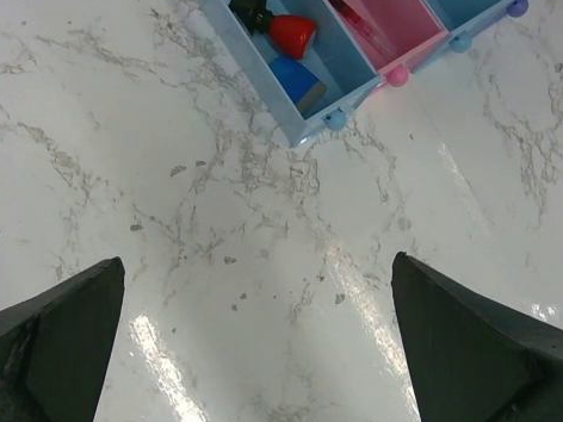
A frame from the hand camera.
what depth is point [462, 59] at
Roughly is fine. 0.48 metres
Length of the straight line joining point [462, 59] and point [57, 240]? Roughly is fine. 0.42 metres
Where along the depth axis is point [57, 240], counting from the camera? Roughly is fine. 0.39 metres
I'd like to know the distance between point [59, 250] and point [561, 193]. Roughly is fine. 0.48 metres
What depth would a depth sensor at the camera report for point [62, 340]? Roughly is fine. 0.10 metres
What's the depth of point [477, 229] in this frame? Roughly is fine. 0.45 metres
